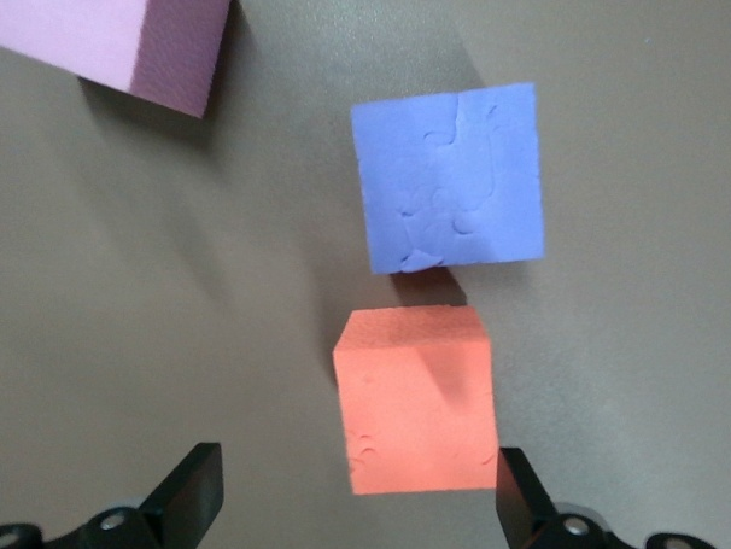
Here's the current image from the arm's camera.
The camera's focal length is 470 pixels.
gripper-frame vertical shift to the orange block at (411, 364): 3 cm up
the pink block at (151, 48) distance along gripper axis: 1 cm
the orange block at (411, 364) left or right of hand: Right
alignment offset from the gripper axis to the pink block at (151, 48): 7 cm left / 15 cm up
